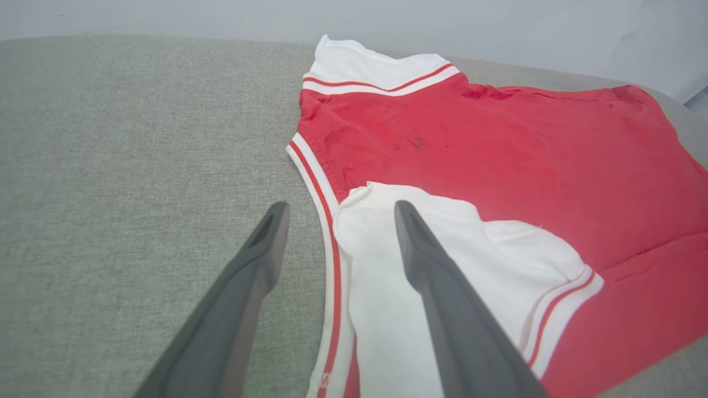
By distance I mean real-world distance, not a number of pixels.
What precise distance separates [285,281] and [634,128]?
429mm

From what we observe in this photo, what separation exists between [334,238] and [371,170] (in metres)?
0.058

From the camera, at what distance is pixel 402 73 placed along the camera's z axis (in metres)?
0.276

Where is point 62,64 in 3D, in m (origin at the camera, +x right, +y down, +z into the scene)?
(-0.262, -0.112, 0.228)

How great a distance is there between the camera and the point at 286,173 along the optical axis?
186 millimetres

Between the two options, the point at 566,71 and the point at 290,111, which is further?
the point at 566,71

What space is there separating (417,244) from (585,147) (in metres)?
0.286

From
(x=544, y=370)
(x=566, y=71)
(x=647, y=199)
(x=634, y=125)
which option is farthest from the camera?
(x=566, y=71)

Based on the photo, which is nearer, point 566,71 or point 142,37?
point 142,37

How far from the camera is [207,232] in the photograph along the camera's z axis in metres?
0.153

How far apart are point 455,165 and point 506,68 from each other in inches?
9.25

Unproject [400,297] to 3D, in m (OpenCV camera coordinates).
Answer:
(0.025, 0.058, 0.144)

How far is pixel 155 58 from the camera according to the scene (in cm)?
25.0

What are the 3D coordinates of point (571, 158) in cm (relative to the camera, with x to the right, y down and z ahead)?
(20.4, -2.8, 24.9)

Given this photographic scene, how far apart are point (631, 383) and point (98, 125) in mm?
387

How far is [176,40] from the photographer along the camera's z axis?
0.277 metres

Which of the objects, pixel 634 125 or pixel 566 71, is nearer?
pixel 634 125

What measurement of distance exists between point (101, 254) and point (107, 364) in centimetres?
5.5

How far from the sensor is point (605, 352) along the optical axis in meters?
0.147

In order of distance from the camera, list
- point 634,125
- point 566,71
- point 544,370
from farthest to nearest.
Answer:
point 566,71
point 634,125
point 544,370

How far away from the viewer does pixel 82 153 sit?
0.562 feet

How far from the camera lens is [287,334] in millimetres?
132

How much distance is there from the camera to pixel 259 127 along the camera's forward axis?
0.208 metres
